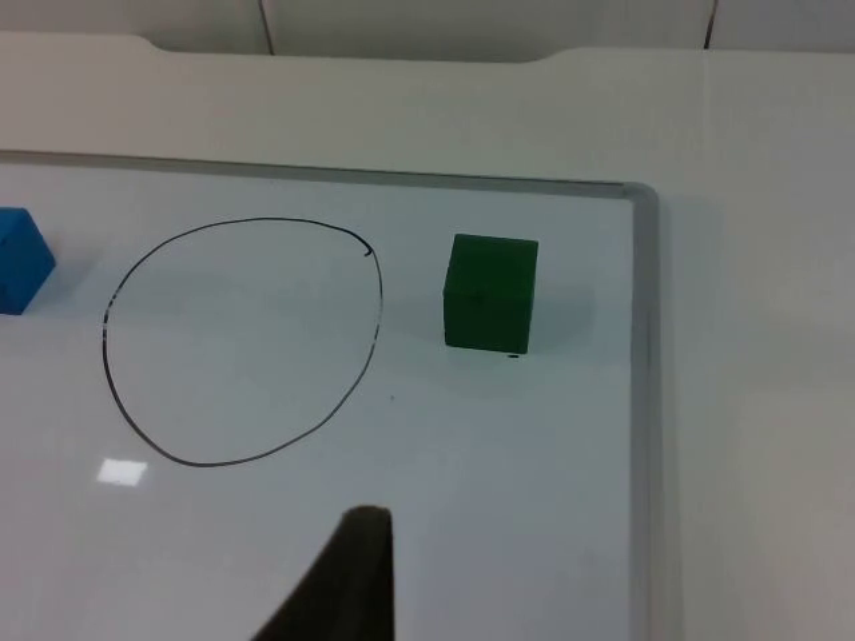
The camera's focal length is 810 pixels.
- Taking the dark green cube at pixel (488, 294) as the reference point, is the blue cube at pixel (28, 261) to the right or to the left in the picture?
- left
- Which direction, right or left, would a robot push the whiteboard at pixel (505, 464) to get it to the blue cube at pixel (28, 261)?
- left
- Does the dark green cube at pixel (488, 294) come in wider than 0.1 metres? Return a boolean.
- false
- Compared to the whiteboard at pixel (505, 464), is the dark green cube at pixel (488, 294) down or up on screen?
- up
